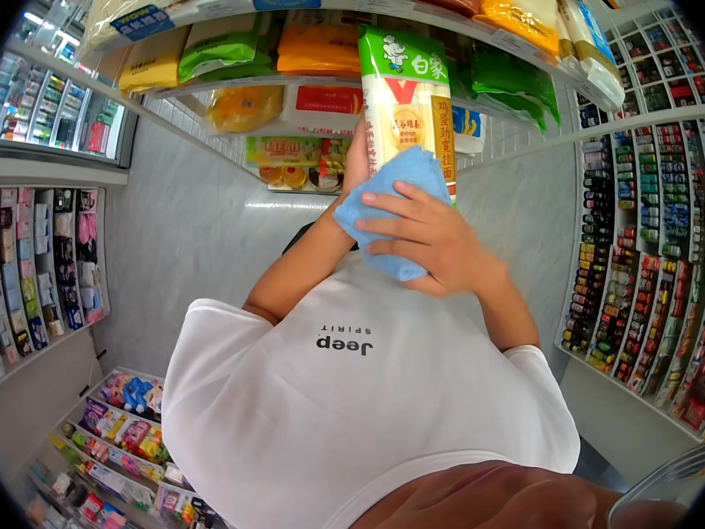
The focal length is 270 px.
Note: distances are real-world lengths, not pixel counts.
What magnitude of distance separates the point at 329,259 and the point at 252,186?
4.207ft

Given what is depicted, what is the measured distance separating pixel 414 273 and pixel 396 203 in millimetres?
73

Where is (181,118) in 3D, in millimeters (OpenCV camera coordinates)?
(-376, -322, 442)

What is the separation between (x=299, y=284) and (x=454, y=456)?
0.927ft

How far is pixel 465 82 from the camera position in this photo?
322 millimetres

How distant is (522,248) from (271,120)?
1747 mm

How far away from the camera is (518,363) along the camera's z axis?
313 millimetres

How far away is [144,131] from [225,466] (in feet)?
6.40

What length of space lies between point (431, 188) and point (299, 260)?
19.3 centimetres

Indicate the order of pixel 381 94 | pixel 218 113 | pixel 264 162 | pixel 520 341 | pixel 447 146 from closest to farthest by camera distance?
pixel 381 94 → pixel 447 146 → pixel 520 341 → pixel 218 113 → pixel 264 162

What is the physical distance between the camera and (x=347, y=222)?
30.8cm

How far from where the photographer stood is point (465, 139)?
561mm

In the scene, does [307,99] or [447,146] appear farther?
[307,99]

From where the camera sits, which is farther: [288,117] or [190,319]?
[288,117]

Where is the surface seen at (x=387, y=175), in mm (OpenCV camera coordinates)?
(37, -92, 269)

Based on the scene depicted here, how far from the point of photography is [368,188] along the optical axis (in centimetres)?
27.9

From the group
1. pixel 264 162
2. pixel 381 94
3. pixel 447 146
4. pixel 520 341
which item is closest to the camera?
pixel 381 94

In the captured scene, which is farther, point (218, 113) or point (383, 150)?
point (218, 113)

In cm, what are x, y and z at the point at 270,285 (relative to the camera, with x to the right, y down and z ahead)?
(-11.8, 2.9, 37.5)

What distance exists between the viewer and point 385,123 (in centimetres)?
25.1

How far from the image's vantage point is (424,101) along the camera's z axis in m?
0.26

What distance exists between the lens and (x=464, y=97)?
333mm

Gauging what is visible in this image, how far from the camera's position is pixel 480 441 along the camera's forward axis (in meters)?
0.16
